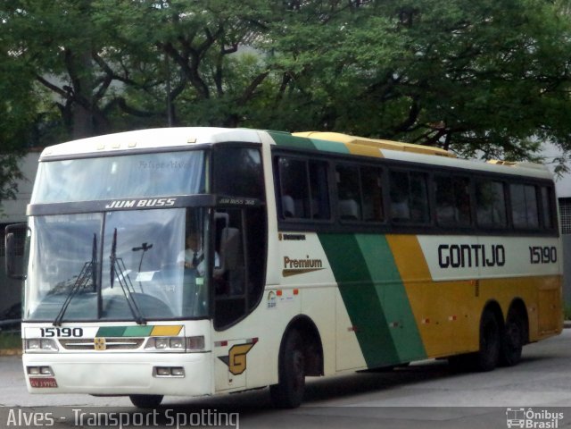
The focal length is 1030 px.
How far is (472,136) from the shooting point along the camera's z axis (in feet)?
80.7

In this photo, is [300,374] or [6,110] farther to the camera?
[6,110]

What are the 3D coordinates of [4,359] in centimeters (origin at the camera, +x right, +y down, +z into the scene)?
(-604, 311, 2205)

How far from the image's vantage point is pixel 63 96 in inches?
937

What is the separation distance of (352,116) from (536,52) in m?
3.95

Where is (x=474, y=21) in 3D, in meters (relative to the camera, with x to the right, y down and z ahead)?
(3.57, -3.64, 19.44)

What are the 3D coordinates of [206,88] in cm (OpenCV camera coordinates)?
(-174, -277, 2267)

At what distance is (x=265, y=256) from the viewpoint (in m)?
12.1

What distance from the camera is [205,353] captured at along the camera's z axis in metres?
10.9

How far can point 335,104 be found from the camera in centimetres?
2003

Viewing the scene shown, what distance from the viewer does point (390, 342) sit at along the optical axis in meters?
14.6

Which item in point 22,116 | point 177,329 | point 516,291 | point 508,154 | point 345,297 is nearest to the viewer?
point 177,329

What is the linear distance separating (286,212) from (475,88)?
8922 mm

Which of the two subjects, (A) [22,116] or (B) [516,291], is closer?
(B) [516,291]

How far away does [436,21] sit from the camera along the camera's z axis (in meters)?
19.4

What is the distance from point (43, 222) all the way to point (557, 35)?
12230 millimetres

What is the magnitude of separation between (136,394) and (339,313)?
311 centimetres

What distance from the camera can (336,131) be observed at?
2083 centimetres

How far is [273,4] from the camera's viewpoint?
20109 mm

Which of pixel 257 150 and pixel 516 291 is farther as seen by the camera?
pixel 516 291

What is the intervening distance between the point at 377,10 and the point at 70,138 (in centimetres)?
931

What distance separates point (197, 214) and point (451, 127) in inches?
476

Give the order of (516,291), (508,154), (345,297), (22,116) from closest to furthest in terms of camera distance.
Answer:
(345,297)
(516,291)
(22,116)
(508,154)
